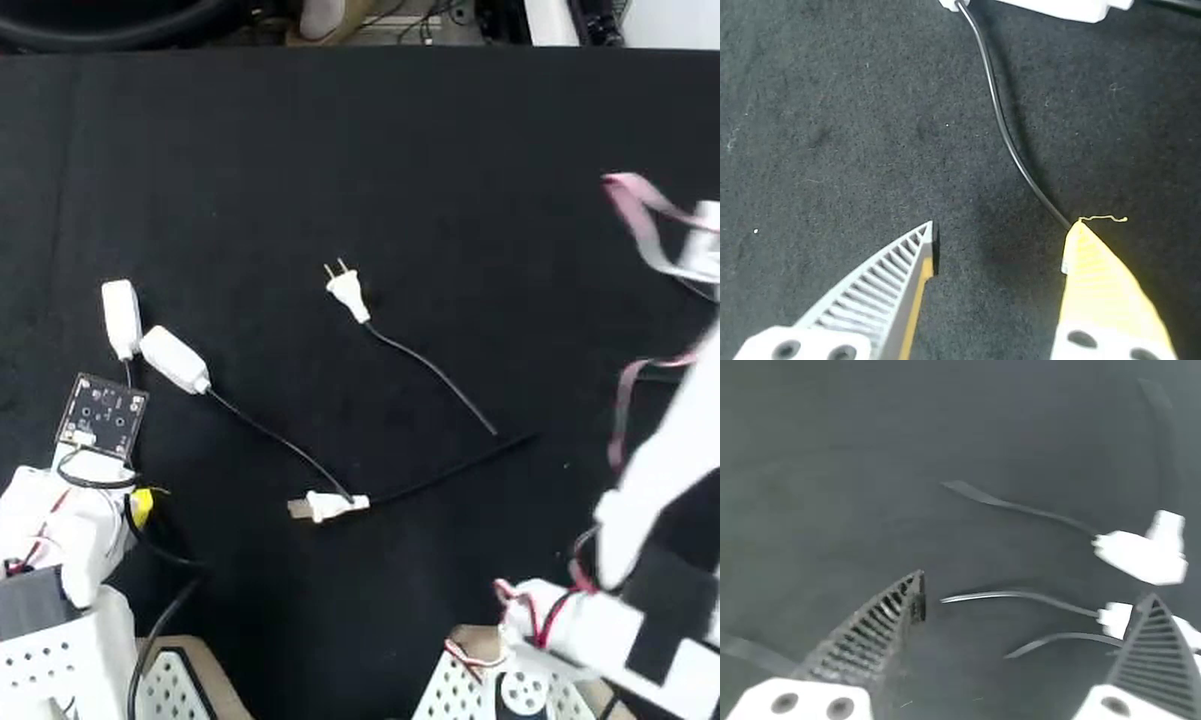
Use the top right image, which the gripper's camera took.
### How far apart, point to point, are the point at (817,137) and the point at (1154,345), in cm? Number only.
16.2

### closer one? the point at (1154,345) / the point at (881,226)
point at (1154,345)

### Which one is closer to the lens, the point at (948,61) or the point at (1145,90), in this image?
point at (1145,90)

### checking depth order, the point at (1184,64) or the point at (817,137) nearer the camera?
point at (1184,64)

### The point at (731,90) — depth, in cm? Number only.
19.6

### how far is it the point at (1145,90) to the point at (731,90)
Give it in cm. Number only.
21.1

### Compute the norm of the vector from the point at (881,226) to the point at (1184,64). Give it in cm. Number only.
14.0

